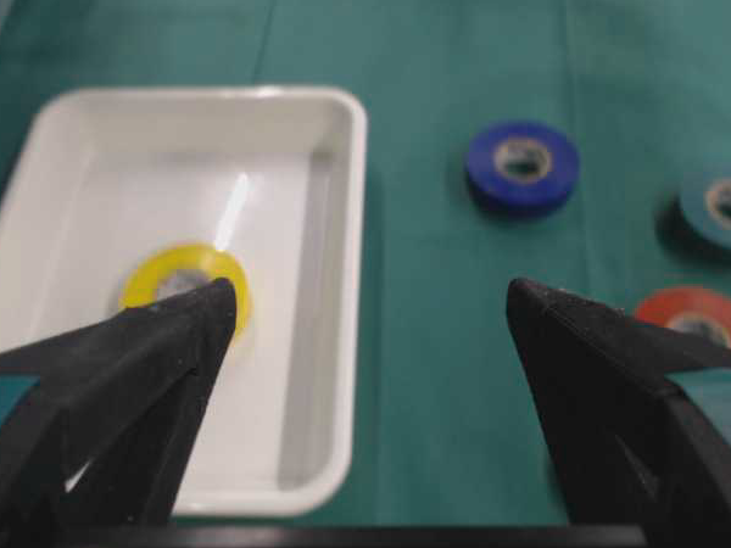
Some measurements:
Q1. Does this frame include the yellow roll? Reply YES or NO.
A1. YES.

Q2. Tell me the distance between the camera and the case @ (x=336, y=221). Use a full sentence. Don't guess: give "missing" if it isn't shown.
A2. Measured from the camera, the case @ (x=336, y=221) is 49.0 centimeters away.

